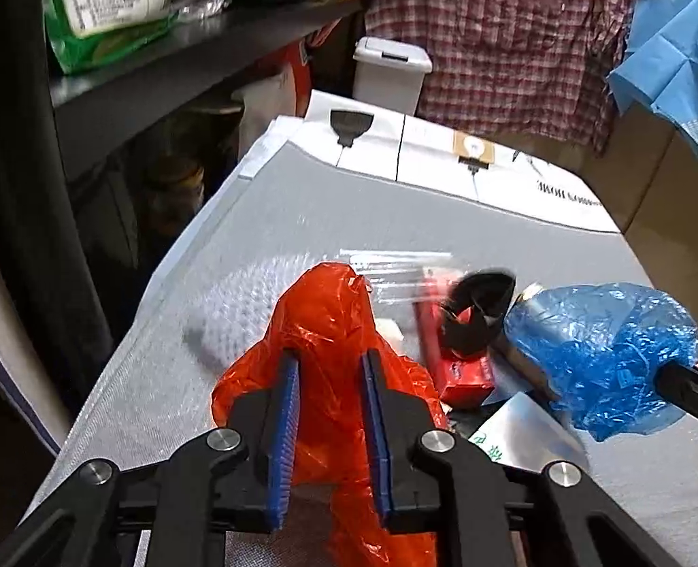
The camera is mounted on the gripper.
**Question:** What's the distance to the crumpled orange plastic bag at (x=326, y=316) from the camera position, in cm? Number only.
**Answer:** 11.6

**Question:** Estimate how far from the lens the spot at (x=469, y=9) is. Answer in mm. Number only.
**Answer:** 954

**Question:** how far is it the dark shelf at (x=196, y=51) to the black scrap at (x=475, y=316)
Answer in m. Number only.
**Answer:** 0.255

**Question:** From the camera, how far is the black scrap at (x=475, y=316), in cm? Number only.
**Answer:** 23.8

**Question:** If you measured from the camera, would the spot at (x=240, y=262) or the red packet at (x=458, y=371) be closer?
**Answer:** red packet at (x=458, y=371)

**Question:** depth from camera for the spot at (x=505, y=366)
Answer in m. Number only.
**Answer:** 0.276

